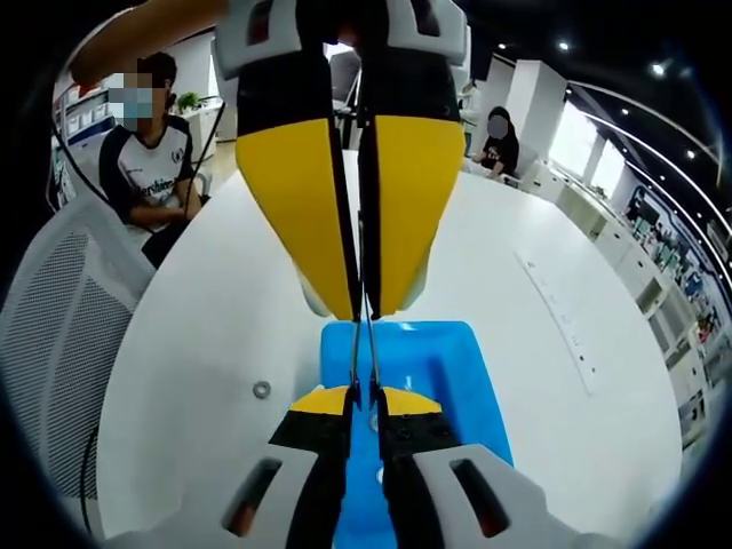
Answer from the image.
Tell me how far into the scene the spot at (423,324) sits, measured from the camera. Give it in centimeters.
18.3
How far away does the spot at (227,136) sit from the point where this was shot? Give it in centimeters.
300.0
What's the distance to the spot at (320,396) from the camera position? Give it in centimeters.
9.1
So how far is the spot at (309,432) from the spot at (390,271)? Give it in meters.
0.059
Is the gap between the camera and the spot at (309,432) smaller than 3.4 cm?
nope
